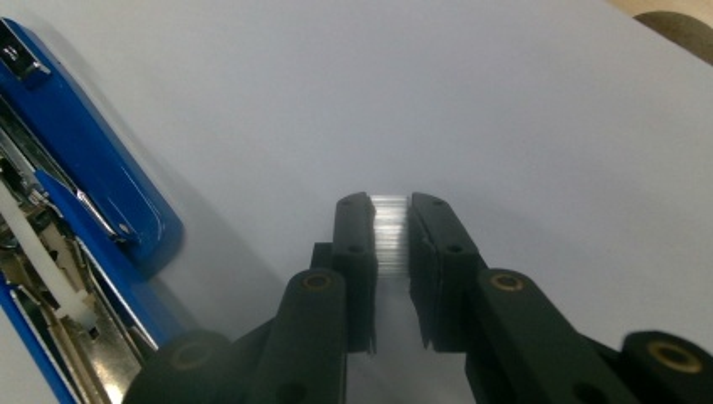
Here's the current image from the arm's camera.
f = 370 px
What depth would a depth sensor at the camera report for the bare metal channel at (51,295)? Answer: 9.0 cm
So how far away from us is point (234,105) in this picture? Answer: 14.0 cm
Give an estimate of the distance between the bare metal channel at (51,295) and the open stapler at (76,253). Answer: 1.1 cm
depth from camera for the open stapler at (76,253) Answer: 9.3 cm
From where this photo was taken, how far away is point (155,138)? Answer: 13.8 cm
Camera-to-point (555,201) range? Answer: 12.1 cm
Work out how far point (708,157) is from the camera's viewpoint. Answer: 12.2 cm
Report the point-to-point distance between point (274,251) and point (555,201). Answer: 9.5 cm
